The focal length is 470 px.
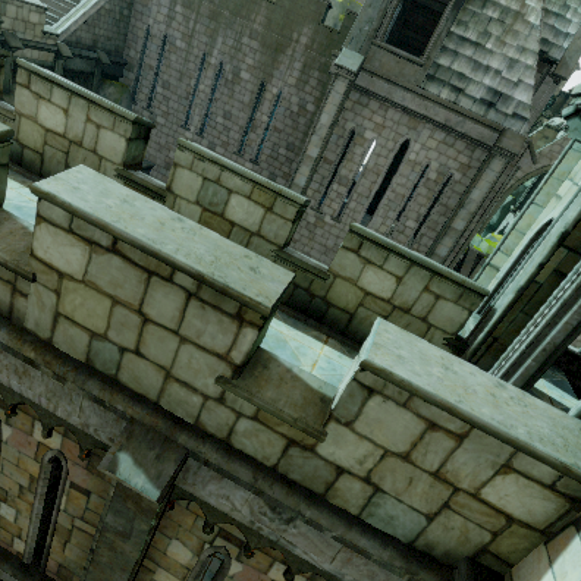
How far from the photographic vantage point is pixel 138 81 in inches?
1015

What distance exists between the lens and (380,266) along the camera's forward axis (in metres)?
6.81

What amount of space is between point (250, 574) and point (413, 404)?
3.07m

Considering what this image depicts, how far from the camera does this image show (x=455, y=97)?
19.1m

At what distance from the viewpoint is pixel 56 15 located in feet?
71.4

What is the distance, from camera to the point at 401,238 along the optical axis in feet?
69.4

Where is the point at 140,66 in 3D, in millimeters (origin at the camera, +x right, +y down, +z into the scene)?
(-7858, -11322, 25369)

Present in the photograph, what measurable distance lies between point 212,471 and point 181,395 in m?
0.86

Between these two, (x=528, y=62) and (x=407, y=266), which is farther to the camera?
(x=528, y=62)

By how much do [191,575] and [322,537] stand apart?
213 cm

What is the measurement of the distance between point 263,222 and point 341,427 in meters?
3.94

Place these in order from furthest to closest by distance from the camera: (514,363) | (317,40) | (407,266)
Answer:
(317,40) → (407,266) → (514,363)

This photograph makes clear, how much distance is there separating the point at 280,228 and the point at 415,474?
165 inches

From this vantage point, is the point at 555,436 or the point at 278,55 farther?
the point at 278,55

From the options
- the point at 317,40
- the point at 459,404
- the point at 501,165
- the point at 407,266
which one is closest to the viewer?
the point at 459,404

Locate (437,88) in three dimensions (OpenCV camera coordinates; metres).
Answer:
(5.38, -7.32, 19.18)

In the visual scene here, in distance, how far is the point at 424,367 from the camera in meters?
3.70

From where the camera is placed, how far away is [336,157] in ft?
68.5

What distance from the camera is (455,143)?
19640 millimetres

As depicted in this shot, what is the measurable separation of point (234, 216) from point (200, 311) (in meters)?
3.54

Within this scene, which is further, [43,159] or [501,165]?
[501,165]

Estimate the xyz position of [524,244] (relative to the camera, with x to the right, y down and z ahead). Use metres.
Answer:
(3.85, -0.70, 8.33)

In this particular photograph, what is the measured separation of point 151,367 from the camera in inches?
162
